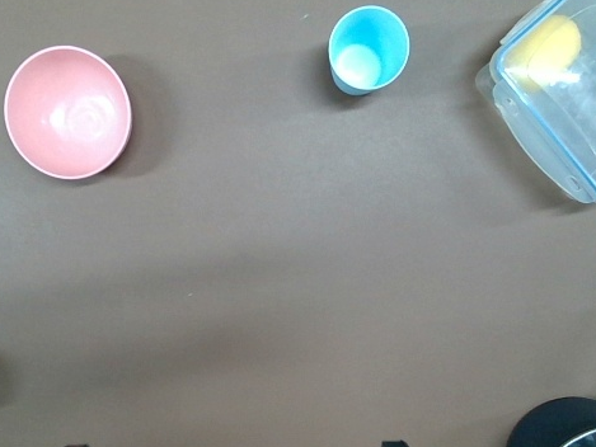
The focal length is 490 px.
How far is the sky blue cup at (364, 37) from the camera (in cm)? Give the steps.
True size ≈ 8.2 cm
Endpoints: (355, 9), (381, 87)
Size in pixels = √((381 - 355)² + (87 - 9)²) = 82 px
Depth = focal length · true size / size in pixels = 490 · 8.2 / 82 = 49.0 cm
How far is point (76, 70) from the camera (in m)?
0.528
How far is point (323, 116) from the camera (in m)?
0.550
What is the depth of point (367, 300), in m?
0.582
